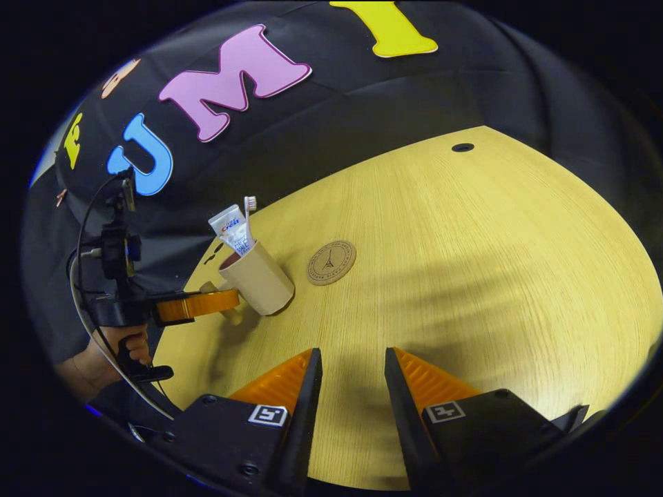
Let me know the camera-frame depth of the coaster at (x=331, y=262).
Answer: 34 centimeters
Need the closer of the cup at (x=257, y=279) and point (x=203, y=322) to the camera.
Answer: the cup at (x=257, y=279)
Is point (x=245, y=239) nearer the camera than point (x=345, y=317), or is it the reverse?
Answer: point (x=345, y=317)
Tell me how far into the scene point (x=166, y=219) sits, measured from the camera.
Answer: 74 centimeters
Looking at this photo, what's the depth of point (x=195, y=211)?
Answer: 74 centimeters
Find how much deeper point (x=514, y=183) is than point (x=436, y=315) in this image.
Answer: 5 centimeters
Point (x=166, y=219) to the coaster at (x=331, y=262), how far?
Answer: 82 centimeters
